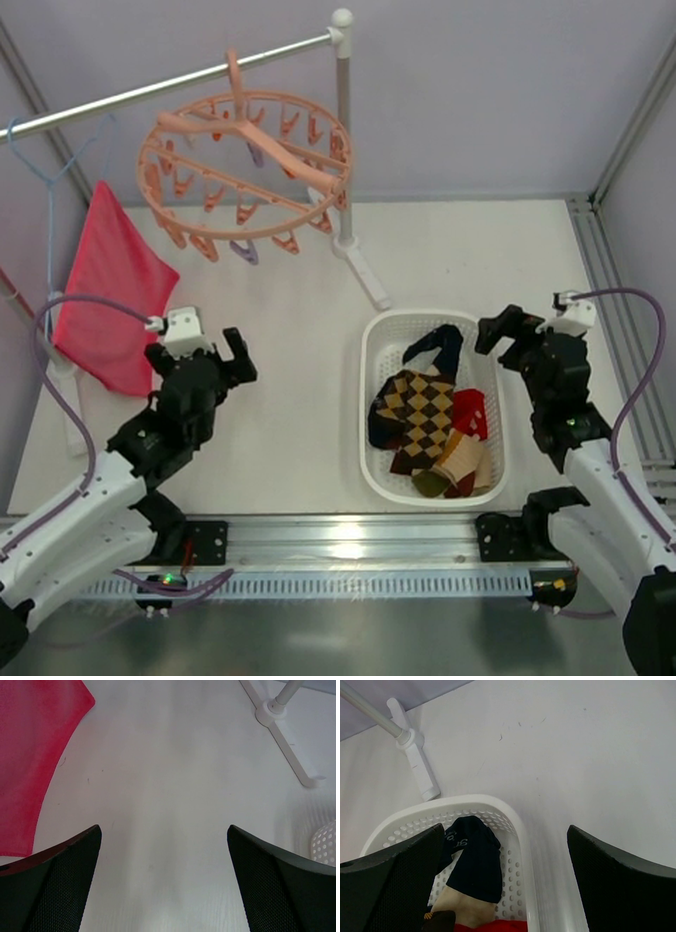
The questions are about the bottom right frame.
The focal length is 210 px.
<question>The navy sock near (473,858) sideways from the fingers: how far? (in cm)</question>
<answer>left: 3.9 centimetres</answer>
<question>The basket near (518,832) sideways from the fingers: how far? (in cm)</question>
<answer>right: 1.3 centimetres</answer>
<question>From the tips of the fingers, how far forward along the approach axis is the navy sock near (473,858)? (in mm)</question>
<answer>26 millimetres</answer>
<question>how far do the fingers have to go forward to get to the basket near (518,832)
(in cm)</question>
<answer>3.0 centimetres</answer>
